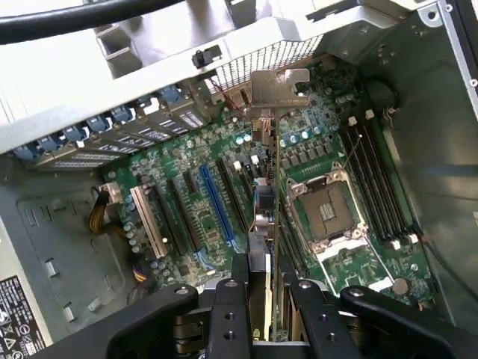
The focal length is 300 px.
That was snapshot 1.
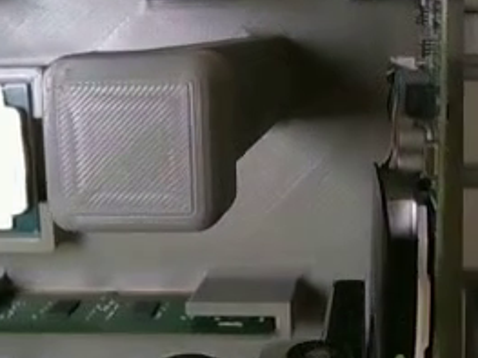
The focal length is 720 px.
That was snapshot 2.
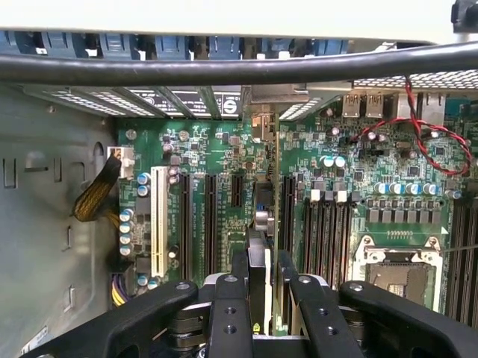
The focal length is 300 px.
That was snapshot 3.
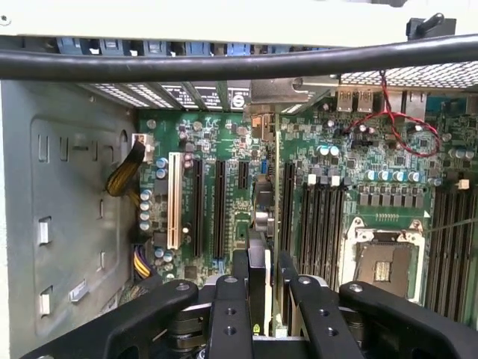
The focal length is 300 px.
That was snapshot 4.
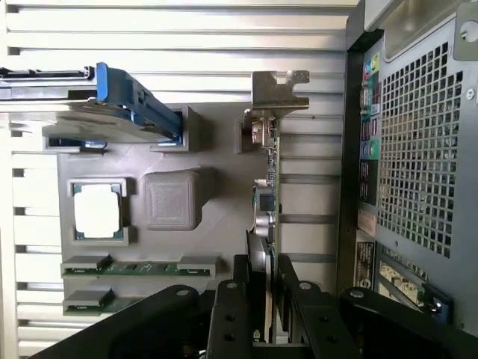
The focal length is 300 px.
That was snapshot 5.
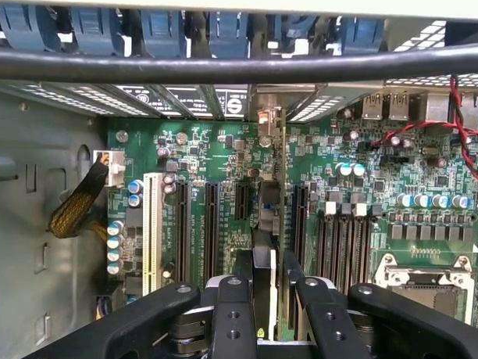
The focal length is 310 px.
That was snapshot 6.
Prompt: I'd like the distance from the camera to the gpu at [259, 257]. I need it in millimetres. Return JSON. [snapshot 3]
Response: {"value_mm": 136}

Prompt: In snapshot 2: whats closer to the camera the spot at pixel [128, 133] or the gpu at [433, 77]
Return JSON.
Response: {"value": "spot at pixel [128, 133]"}

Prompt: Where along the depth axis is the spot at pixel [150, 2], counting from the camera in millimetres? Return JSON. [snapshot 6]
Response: {"value_mm": 63}

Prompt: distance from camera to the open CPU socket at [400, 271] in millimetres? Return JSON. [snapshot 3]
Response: {"value_mm": 242}

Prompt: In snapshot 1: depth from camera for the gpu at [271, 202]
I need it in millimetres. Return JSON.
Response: {"value_mm": 152}

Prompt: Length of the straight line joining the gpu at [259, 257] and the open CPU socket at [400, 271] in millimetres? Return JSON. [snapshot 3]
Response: {"value_mm": 168}

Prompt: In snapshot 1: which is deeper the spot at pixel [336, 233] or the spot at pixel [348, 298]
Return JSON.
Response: {"value": "spot at pixel [336, 233]"}

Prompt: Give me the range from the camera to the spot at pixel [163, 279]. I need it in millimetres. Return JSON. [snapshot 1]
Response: {"value_mm": 349}

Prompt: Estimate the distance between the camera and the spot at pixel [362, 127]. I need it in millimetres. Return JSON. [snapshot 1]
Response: {"value_mm": 328}

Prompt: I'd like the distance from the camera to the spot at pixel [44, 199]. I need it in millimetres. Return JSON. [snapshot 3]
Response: {"value_mm": 158}

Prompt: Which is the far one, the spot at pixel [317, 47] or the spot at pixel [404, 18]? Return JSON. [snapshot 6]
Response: {"value": "spot at pixel [317, 47]"}

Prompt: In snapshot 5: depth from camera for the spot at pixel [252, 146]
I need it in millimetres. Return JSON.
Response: {"value_mm": 276}

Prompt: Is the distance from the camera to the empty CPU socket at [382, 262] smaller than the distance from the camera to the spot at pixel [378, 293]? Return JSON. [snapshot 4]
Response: {"value": false}

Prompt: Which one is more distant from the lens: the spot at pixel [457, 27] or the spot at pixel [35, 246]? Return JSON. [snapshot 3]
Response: {"value": "spot at pixel [35, 246]"}

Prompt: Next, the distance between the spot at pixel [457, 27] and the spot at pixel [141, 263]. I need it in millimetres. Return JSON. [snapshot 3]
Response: {"value_mm": 235}

